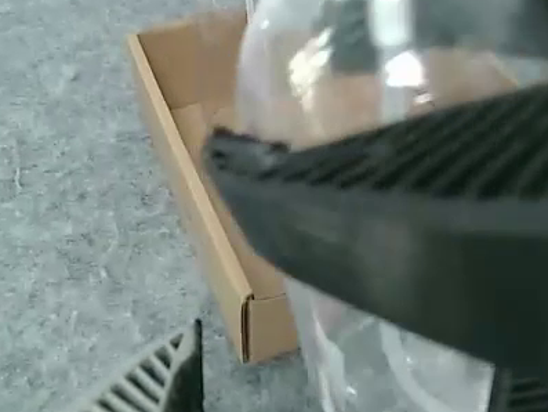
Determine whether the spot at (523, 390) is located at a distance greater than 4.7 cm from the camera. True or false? true
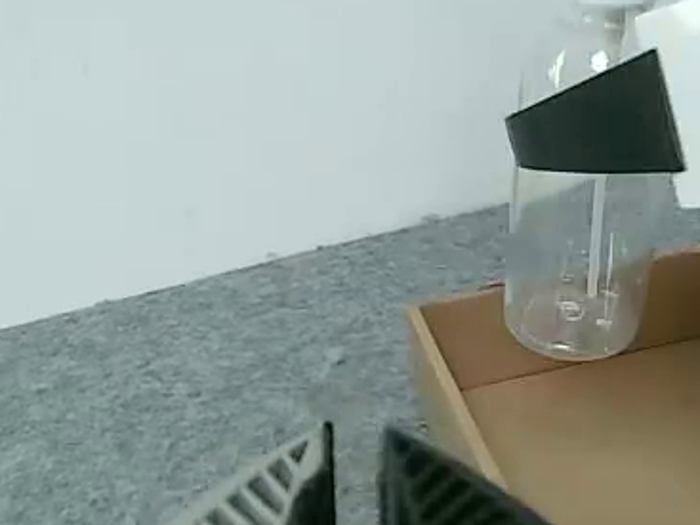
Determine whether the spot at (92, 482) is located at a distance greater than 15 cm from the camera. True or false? true
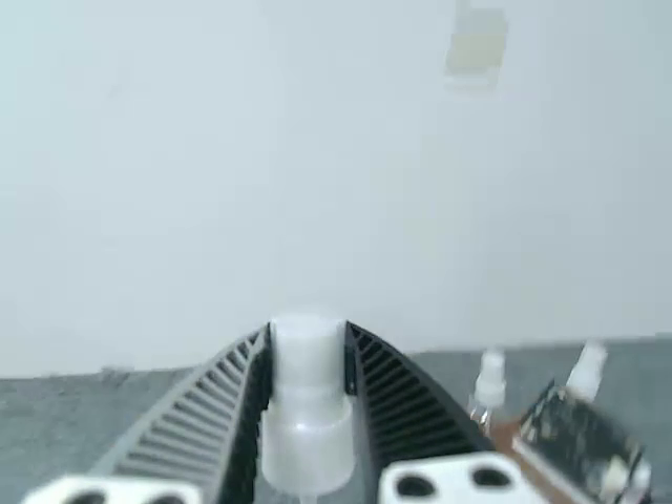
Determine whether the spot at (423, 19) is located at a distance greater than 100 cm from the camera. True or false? false
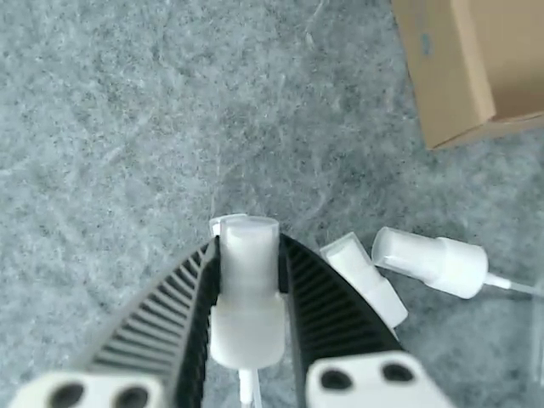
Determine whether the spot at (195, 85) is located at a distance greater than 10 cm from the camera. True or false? true
